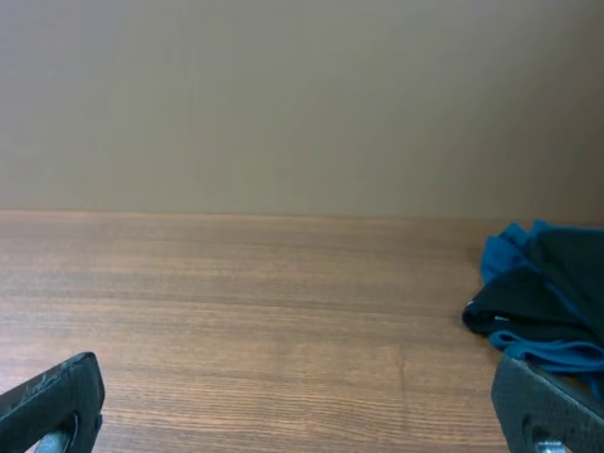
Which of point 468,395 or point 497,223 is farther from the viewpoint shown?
point 497,223

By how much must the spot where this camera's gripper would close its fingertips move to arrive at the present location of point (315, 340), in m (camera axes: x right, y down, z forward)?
(0.012, 0.072, 0.286)

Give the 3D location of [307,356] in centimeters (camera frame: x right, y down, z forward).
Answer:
(0.5, 11.5, 36.1)

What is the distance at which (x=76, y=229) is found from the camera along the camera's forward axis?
0.59 meters

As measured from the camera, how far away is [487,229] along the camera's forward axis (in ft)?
1.92

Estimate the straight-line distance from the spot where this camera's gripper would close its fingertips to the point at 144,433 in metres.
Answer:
0.26

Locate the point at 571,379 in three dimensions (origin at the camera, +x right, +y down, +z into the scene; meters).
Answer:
(0.218, 0.123, 0.324)

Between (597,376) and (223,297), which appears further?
(223,297)

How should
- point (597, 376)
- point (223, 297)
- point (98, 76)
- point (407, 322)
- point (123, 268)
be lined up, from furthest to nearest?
point (98, 76) → point (123, 268) → point (223, 297) → point (407, 322) → point (597, 376)

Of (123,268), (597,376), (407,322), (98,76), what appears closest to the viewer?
(597,376)

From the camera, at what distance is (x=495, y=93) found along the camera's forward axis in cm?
53.5

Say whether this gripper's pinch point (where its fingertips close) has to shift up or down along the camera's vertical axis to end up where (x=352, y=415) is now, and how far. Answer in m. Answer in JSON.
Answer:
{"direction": "down", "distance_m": 0.107}

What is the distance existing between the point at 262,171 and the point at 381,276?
242 mm

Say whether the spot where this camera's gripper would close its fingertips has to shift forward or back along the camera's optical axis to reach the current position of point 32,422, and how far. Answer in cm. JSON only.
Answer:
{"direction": "back", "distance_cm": 2.5}

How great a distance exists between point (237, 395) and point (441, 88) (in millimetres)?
448

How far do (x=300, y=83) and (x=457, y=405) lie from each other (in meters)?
0.42

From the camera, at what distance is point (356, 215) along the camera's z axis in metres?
0.63

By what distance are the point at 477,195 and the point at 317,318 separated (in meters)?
0.34

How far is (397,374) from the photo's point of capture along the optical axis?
1.121ft

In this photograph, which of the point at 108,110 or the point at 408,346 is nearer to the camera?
the point at 408,346

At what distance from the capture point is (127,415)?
306mm

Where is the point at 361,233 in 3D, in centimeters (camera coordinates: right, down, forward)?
(8.5, 1.0, 58.0)

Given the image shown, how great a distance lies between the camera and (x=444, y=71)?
0.53 meters

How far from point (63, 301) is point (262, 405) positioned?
10.34 inches

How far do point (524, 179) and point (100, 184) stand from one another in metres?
0.64

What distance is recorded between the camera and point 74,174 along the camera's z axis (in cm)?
62.9

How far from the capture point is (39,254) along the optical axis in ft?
1.73
